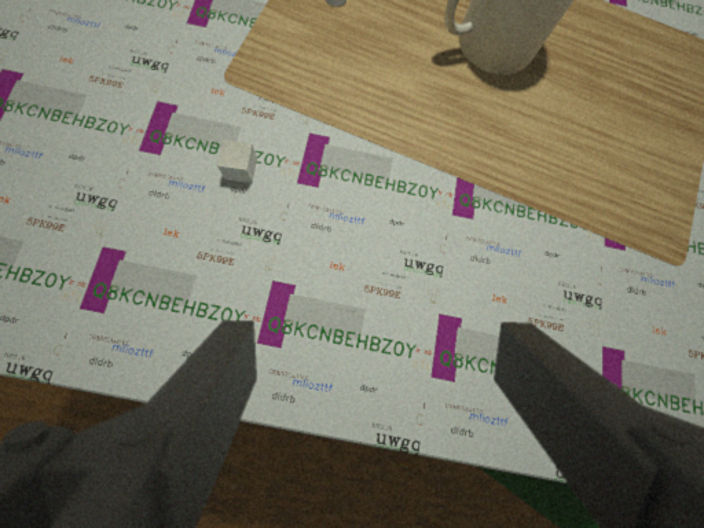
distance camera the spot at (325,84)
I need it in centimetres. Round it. Somewhere near 39 centimetres.
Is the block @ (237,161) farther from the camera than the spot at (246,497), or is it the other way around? The spot at (246,497) sits farther back.
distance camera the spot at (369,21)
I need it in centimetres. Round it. 42 centimetres from the camera.
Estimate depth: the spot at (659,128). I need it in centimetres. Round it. Looks like 41 centimetres.
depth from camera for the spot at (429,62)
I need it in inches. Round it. Around 16 inches.
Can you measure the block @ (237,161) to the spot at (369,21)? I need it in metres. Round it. It comes to 0.24 metres.
